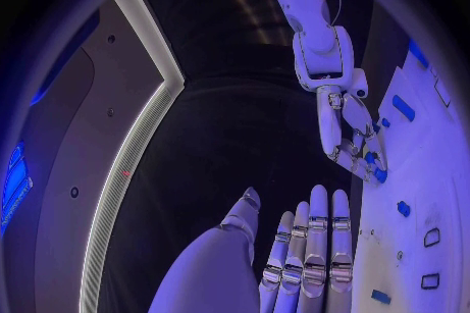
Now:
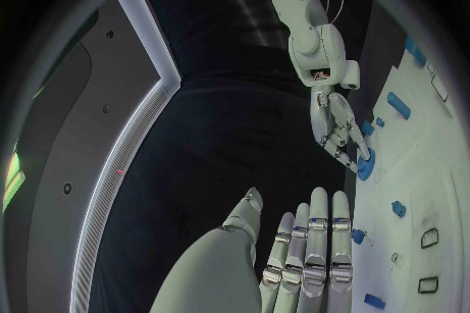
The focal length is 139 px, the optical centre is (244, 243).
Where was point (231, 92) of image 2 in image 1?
[235, 92]
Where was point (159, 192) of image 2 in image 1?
[166, 193]
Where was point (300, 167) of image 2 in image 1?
[305, 166]
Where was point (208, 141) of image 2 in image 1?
[213, 141]
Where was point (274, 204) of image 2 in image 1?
[281, 203]
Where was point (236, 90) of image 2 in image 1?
[239, 89]
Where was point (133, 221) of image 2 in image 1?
[140, 223]
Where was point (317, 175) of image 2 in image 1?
[321, 175]
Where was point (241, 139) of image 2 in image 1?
[246, 138]
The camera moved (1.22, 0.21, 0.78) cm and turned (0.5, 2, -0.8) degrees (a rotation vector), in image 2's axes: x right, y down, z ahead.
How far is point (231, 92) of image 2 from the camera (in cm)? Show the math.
Same point in image 1: (235, 92)
Lens distortion: too large to triangulate
Depth by eye ≈ 87.7 cm
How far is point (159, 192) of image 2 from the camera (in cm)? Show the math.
Same point in image 1: (166, 193)
Lens distortion: too large to triangulate
Depth by eye ≈ 77.0 cm
